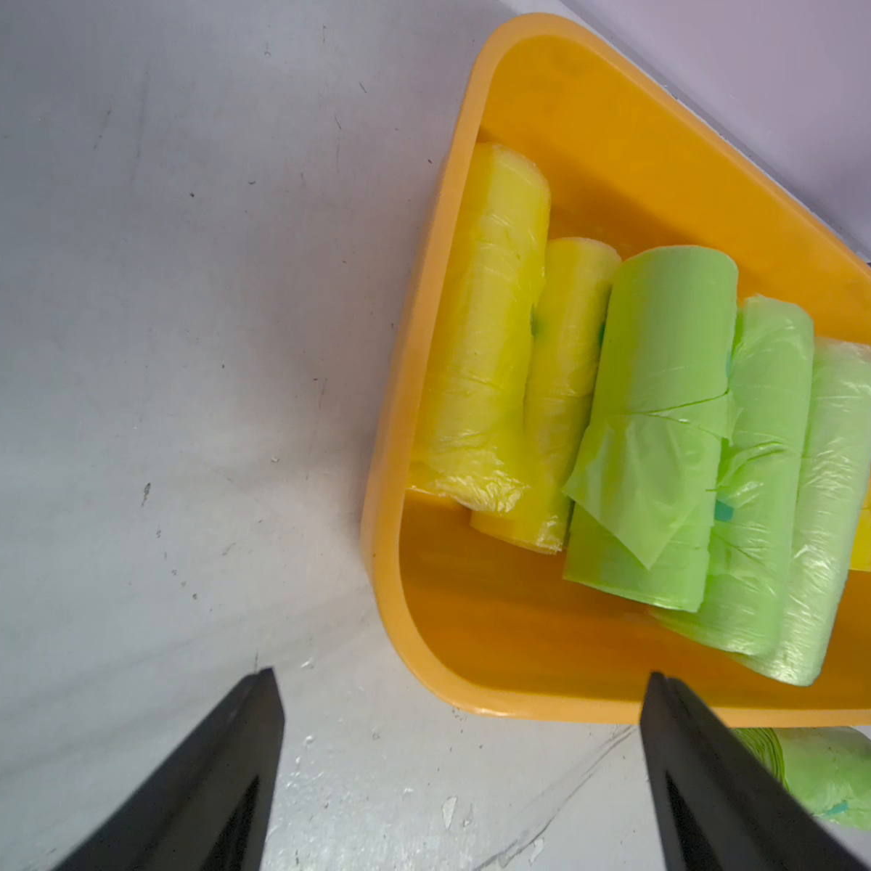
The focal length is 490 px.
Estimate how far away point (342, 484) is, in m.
0.205
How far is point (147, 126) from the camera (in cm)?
18.2
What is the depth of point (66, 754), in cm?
15.5
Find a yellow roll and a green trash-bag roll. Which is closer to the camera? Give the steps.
Yellow roll: at (581, 261), depth ≈ 21.8 cm
Green trash-bag roll: at (639, 485), depth ≈ 16.7 cm
Comparison: 16.7 < 21.8
Closer: green trash-bag roll
